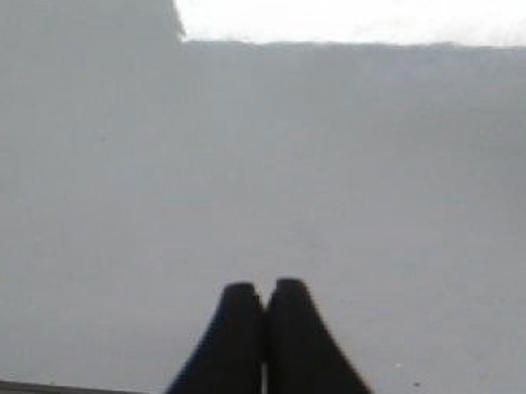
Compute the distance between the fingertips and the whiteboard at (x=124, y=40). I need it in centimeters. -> 22.1 cm
